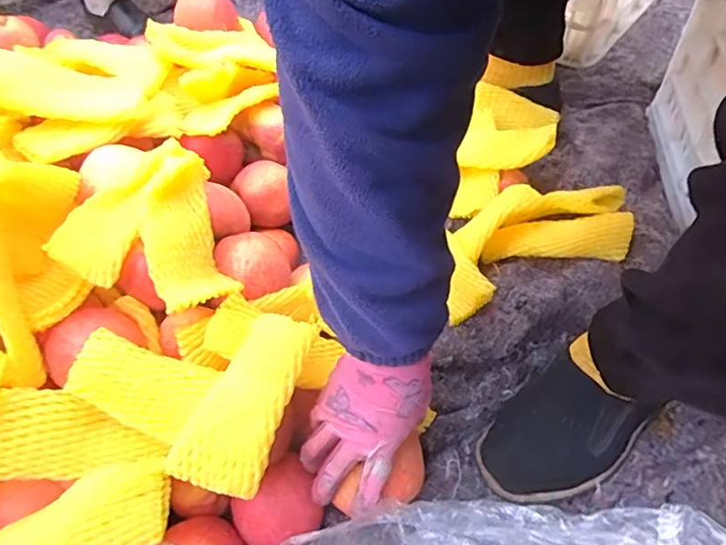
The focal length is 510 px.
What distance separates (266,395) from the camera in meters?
0.385

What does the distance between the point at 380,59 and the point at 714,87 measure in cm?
50.2

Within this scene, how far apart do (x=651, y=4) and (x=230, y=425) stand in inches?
35.28

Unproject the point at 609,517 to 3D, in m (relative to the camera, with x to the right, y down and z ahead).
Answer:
(0.175, 0.174, 0.363)

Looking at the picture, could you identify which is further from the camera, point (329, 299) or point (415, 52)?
point (329, 299)

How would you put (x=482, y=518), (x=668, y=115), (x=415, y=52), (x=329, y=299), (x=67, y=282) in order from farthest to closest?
1. (x=668, y=115)
2. (x=67, y=282)
3. (x=482, y=518)
4. (x=329, y=299)
5. (x=415, y=52)

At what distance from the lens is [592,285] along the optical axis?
520 mm

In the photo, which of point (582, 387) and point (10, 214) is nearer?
point (10, 214)

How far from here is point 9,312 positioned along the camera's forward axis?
1.315 feet

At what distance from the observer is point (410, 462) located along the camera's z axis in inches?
17.18

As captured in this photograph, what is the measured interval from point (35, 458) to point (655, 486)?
0.499 metres

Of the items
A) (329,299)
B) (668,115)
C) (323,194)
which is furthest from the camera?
(668,115)

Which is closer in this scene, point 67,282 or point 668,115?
point 67,282

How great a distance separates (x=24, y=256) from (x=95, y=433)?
16.5 centimetres

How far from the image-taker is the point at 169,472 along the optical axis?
1.231 ft

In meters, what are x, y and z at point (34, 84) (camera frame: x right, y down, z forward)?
(-0.299, -0.171, 0.470)

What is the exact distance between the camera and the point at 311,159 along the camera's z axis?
0.904 ft

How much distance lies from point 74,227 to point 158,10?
2.486 ft

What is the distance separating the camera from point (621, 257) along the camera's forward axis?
515mm

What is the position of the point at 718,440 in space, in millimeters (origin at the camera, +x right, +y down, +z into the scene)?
(323, 153, 465)

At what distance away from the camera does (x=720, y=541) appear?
0.330 m

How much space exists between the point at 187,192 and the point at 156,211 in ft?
0.122

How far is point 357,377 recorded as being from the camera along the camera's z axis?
0.399 meters
